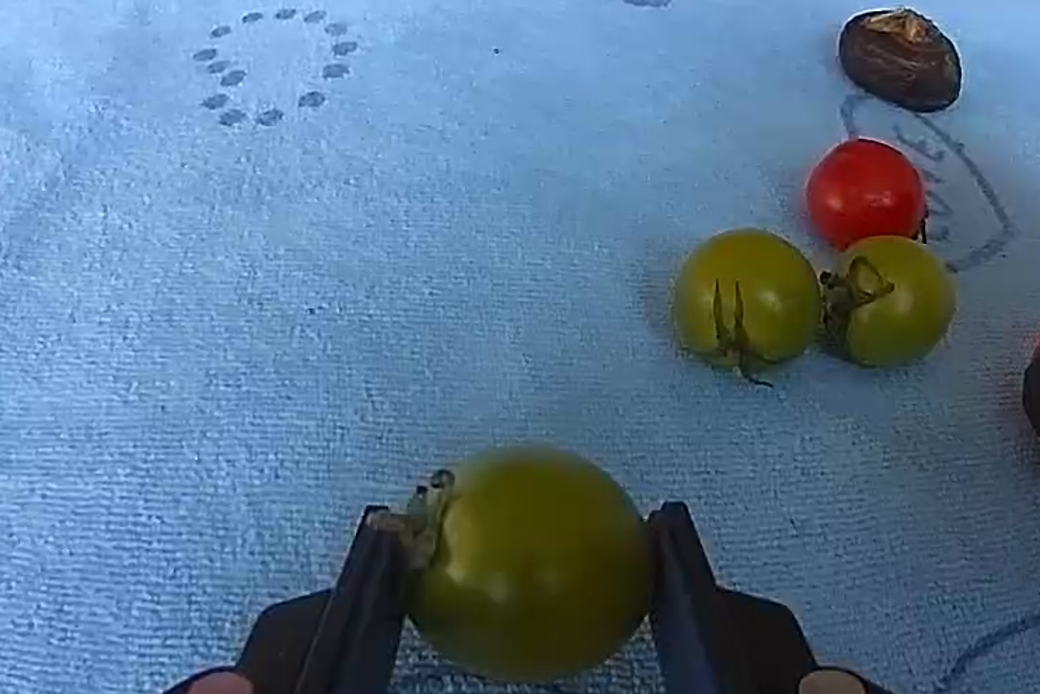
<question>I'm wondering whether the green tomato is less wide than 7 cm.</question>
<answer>yes</answer>
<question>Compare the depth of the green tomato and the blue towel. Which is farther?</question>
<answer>the blue towel</answer>
